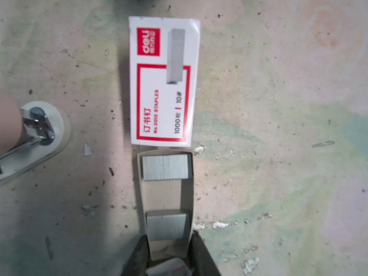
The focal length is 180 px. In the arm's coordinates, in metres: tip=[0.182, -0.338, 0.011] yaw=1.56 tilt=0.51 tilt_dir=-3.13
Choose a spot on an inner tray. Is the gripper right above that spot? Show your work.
Inner tray: at (186, 195)
Going straight down, the gripper lands at: (167, 243)
Offset right in the picture: about 0.010 m
Offset up in the picture: about 0.023 m
Picture right, in the arm's axes = (cos(yaw), sin(yaw)) = (cos(1.56), sin(1.56)) = (0.011, 1.000)
Picture up, in the arm's axes = (-sin(yaw), cos(yaw)) = (-1.000, 0.011)
Move = offset right * picture right + offset up * picture up = 0.010 * (0.011, 1.000) + 0.023 * (-1.000, 0.011) = (-0.023, 0.010) m
Target = tip + move = (0.182, -0.338) + (-0.023, 0.010) = (0.159, -0.328) m
Distance to move = sqrt((-0.023)^2 + 0.010^2) = 0.025 m
Lined up (within 0.02 m)? 0.025 >= 0.02, so no
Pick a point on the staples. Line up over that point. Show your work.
Staples: at (165, 167)
Going straight down, the gripper lands at: (167, 243)
Offset right in the picture: about -0.001 m
Offset up in the picture: about 0.037 m
Picture right, in the arm's axes = (cos(yaw), sin(yaw)) = (cos(1.56), sin(1.56)) = (0.011, 1.000)
Picture up, in the arm's axes = (-sin(yaw), cos(yaw)) = (-1.000, 0.011)
Move = offset right * picture right + offset up * picture up = -0.001 * (0.011, 1.000) + 0.037 * (-1.000, 0.011) = (-0.037, -0.001) m
Target = tip + move = (0.182, -0.338) + (-0.037, -0.001) = (0.145, -0.339) m
Distance to move = sqrt((-0.037)^2 + (-0.001)^2) = 0.037 m
Lined up already (within 0.02 m)? 0.037 >= 0.02, so no
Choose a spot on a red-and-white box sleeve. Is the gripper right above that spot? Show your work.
Red-and-white box sleeve: at (163, 83)
Going straight down, the gripper lands at: (167, 243)
Offset right in the picture: about -0.003 m
Offset up in the picture: about 0.074 m
Picture right, in the arm's axes = (cos(yaw), sin(yaw)) = (cos(1.56), sin(1.56)) = (0.011, 1.000)
Picture up, in the arm's axes = (-sin(yaw), cos(yaw)) = (-1.000, 0.011)
Move = offset right * picture right + offset up * picture up = -0.003 * (0.011, 1.000) + 0.074 * (-1.000, 0.011) = (-0.074, -0.002) m
Target = tip + move = (0.182, -0.338) + (-0.074, -0.002) = (0.108, -0.340) m
Distance to move = sqrt((-0.074)^2 + (-0.002)^2) = 0.074 m
Lined up (within 0.02 m)? 0.074 >= 0.02, so no
